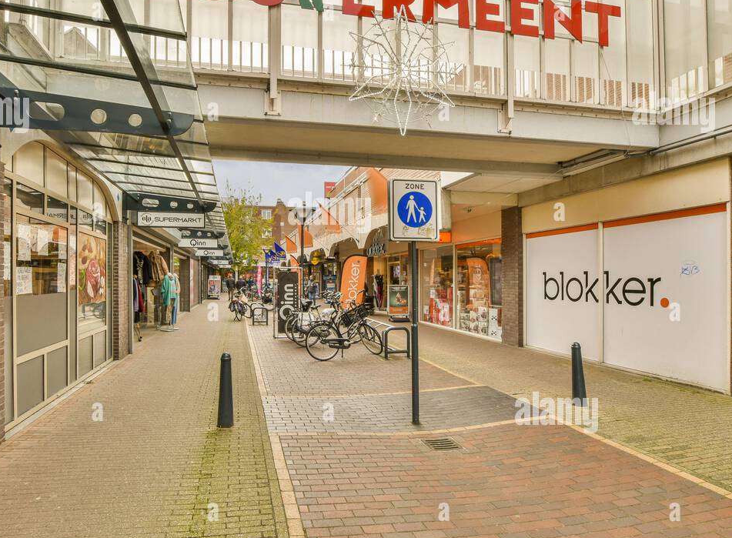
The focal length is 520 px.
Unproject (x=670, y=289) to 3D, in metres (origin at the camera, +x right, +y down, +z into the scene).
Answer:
(5.07, 0.33, 9.09)

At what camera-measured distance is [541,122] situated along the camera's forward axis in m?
8.72

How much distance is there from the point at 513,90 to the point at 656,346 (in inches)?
199

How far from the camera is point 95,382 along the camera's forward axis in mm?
8441

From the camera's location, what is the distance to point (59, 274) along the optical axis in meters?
7.16

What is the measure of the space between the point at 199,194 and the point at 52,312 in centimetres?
481

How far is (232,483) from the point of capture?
14.7 feet

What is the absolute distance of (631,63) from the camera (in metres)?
9.48

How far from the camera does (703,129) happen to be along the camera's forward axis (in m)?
8.38

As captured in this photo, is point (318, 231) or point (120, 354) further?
point (318, 231)

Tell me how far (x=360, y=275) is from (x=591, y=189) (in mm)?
6219

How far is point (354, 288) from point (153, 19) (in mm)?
10524

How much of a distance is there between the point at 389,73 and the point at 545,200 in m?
6.16

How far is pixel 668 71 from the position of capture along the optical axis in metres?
9.30

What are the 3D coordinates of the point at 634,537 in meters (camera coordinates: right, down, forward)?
(1.84, 1.85, 3.81)

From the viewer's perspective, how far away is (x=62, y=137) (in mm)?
6458

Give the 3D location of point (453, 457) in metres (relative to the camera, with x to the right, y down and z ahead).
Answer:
(0.86, 1.88, 5.34)

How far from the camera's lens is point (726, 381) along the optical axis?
8.23 meters

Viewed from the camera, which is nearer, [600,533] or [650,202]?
[600,533]

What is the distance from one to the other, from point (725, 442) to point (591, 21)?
716 centimetres

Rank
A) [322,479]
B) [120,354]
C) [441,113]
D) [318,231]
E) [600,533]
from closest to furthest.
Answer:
[600,533]
[322,479]
[441,113]
[120,354]
[318,231]

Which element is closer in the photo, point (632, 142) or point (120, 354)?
point (632, 142)

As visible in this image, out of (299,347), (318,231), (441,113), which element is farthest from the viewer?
(318,231)
